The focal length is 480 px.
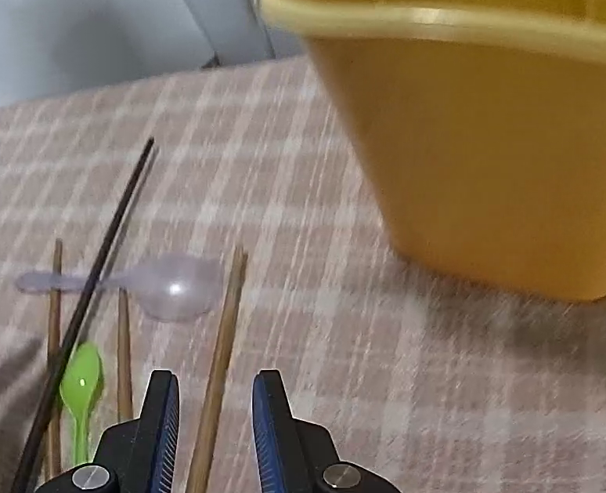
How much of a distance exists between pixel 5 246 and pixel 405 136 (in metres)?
0.30

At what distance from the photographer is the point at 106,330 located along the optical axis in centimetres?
23.9

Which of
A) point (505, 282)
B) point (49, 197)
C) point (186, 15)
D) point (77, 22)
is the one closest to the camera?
point (505, 282)

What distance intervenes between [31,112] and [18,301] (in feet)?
0.74

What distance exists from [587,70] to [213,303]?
19.1 cm

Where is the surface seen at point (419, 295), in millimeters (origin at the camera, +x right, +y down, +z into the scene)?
(50, 21, 203)

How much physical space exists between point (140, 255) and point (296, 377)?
0.12 m

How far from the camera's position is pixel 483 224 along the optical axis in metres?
0.16

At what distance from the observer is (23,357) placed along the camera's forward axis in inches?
9.59

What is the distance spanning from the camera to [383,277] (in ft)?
0.70

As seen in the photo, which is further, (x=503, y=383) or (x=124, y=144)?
(x=124, y=144)

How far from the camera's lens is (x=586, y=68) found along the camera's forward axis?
3.32 inches

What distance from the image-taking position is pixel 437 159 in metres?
0.14

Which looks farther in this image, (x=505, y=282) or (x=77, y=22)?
(x=77, y=22)

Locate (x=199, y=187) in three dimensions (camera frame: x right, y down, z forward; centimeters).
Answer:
(-6.0, -3.5, 27.7)

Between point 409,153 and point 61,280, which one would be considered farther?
point 61,280

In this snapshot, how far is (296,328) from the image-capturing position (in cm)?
21.1

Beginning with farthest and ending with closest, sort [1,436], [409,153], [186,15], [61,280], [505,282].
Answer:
[186,15], [61,280], [1,436], [505,282], [409,153]

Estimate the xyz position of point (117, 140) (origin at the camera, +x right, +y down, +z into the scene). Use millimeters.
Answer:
(-136, -80, 332)

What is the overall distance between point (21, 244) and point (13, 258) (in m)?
0.01

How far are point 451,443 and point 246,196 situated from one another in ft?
0.54

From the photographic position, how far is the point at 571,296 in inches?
6.89

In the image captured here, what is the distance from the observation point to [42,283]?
273 millimetres
